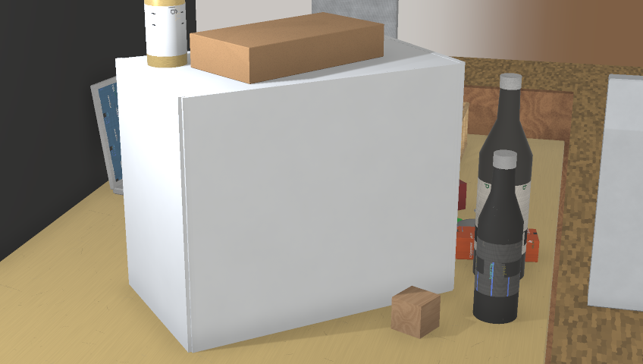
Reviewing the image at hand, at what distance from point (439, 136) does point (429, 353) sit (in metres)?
0.293

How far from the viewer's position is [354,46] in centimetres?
139.9

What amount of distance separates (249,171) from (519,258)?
38.4 cm

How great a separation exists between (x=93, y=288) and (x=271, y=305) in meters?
0.300

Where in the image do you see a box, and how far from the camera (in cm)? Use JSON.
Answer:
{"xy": [286, 46], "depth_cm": 131.7}

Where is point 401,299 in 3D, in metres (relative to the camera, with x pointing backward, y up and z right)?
(-1.380, -0.154, 0.105)

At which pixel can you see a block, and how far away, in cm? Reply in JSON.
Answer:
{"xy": [415, 312], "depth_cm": 136.9}

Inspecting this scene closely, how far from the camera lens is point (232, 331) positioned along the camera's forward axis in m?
1.357

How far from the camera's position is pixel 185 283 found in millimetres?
1307

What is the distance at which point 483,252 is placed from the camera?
1396mm

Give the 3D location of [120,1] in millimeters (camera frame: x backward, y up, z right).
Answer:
(-1953, 335, -371)

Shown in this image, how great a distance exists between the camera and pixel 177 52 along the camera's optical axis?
137.1cm

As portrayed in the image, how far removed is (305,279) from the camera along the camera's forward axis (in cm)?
138.7

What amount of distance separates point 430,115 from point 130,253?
18.39 inches

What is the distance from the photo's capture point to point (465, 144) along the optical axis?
216.1 centimetres

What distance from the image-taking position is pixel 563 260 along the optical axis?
10.817 feet

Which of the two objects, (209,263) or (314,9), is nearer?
(209,263)

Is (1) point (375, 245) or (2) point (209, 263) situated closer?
(2) point (209, 263)

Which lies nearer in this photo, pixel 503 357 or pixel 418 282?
pixel 503 357
